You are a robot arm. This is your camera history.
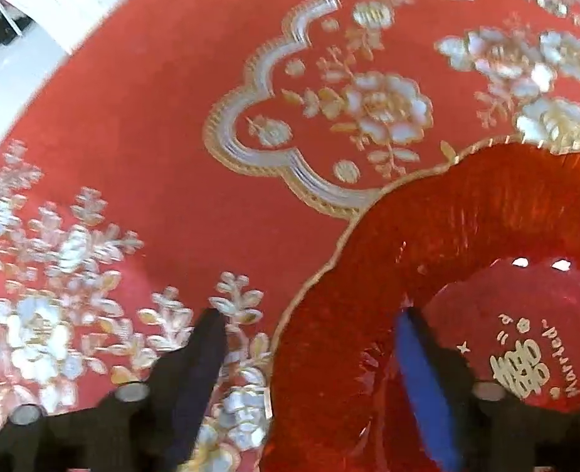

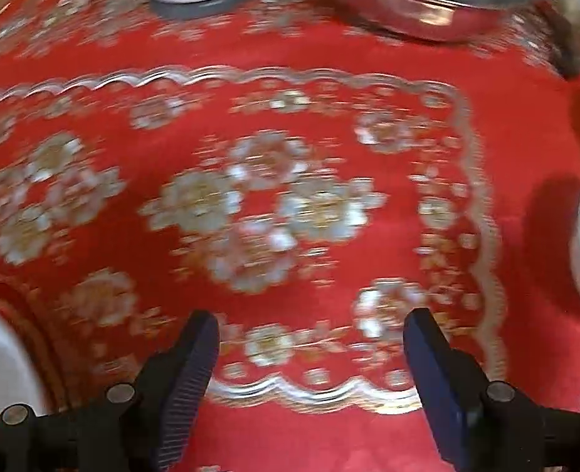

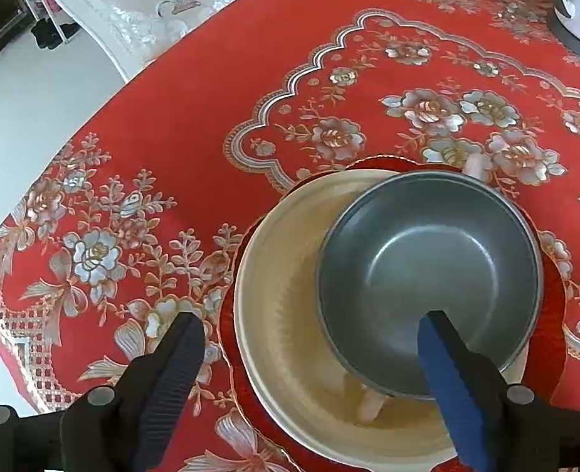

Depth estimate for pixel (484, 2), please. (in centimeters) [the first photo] 22.7 cm
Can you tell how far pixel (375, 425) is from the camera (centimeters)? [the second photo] 22.1 cm
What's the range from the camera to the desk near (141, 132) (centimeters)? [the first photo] 21.1 cm
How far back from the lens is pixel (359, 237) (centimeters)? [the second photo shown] 26.9 cm
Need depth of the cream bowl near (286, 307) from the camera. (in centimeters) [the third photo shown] 17.0 cm
